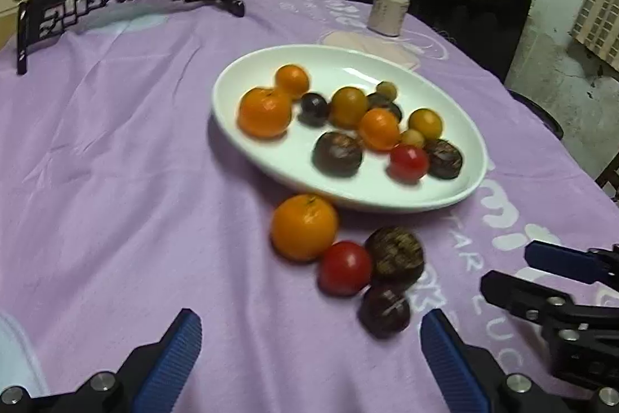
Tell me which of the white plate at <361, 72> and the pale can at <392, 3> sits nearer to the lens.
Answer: white plate
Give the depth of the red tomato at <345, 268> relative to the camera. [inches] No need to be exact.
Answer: 8
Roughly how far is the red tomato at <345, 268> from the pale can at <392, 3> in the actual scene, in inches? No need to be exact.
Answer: 22
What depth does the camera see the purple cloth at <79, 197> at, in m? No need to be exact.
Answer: 0.21
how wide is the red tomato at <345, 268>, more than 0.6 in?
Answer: Yes.
